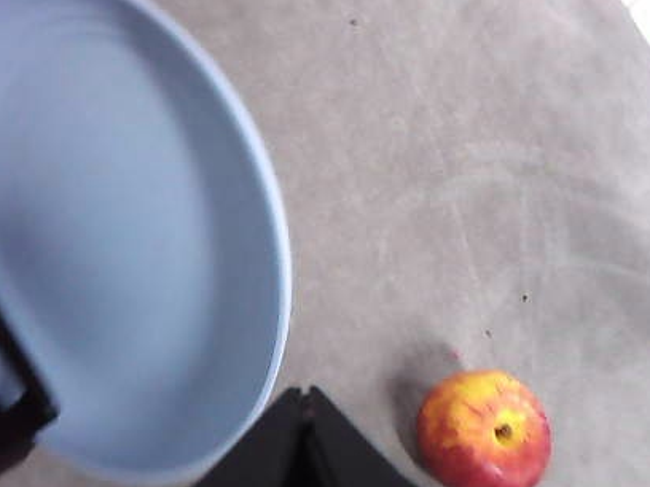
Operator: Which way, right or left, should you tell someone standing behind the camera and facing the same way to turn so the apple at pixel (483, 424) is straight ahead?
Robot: right
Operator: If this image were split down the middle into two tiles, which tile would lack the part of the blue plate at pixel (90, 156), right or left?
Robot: right
